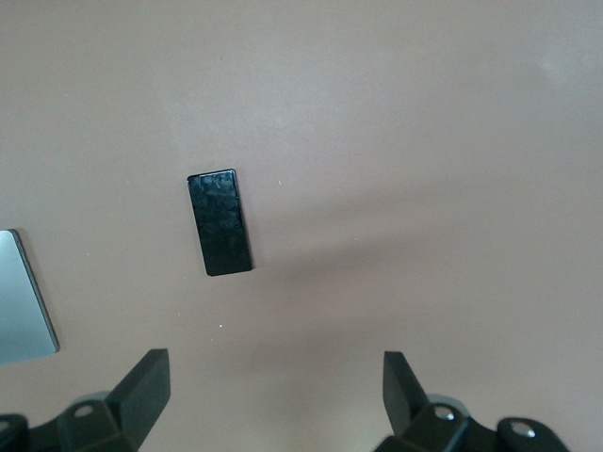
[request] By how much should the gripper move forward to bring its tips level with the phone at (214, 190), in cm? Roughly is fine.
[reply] Approximately 39 centimetres.
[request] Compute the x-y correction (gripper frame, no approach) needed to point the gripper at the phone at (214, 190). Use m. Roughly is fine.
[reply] Move 0.12 metres left and 0.07 metres up.
